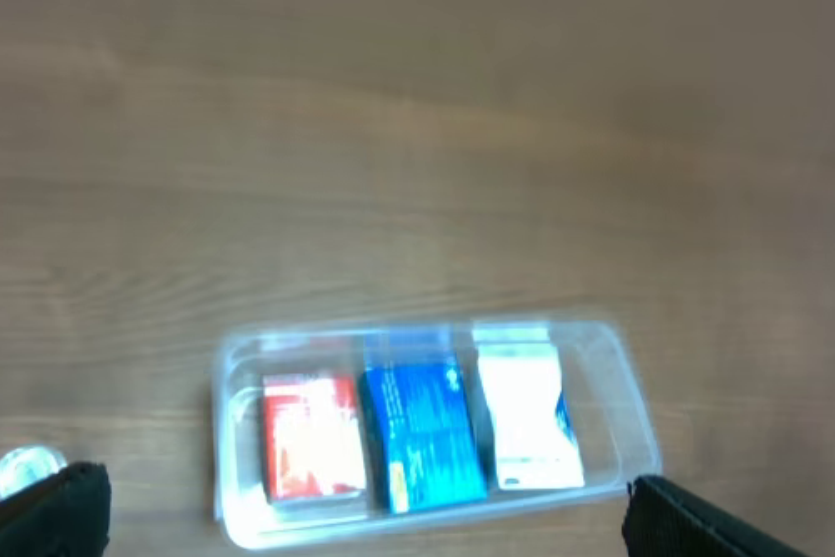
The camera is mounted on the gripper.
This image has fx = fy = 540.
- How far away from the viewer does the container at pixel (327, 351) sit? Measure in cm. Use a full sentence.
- Relative to the camera, the container at pixel (327, 351) sits at a depth of 47.1 centimetres.
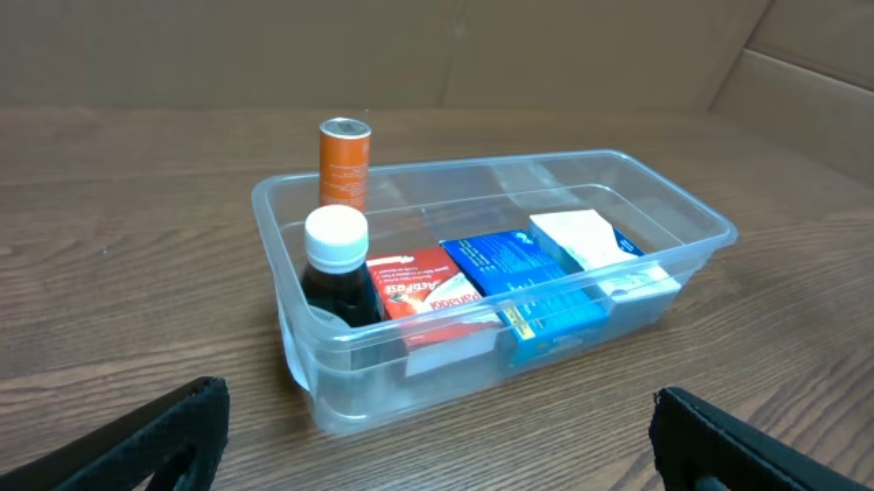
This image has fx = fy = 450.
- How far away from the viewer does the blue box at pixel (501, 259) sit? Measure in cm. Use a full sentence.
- Relative to the camera, the blue box at pixel (501, 259) sits at a depth of 34.7 centimetres.
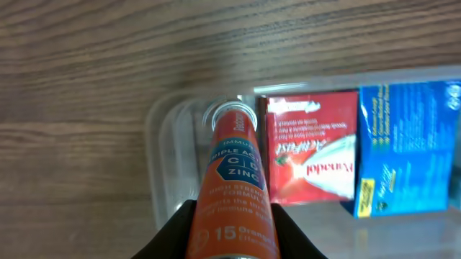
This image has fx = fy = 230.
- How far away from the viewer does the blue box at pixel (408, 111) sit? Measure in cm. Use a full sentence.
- Relative to the camera, the blue box at pixel (408, 111) sits at a depth of 17.6 centimetres.
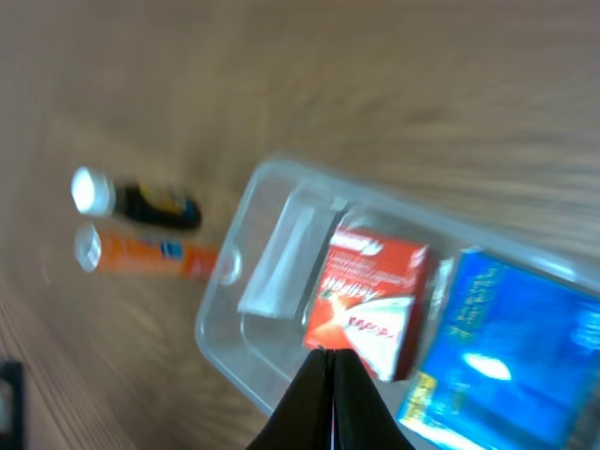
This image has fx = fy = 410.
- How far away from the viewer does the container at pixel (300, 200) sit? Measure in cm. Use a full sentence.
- Relative to the camera, the container at pixel (300, 200) sits at a depth of 34.5 centimetres.
